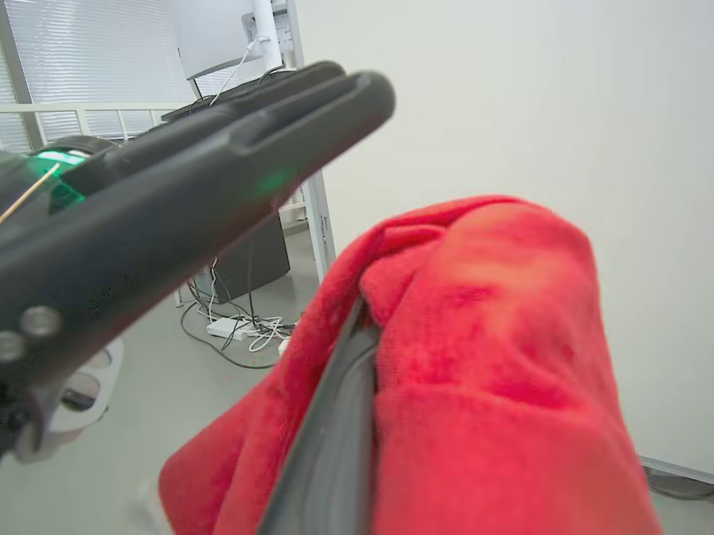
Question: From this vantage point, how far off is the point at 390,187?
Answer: 0.744m

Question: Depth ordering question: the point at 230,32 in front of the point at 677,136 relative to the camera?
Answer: Nope

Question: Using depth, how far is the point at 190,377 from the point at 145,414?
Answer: 0.176m

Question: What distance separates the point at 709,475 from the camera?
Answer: 0.524m

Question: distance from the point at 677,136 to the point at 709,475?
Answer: 0.556m

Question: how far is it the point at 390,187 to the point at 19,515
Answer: 1.109m

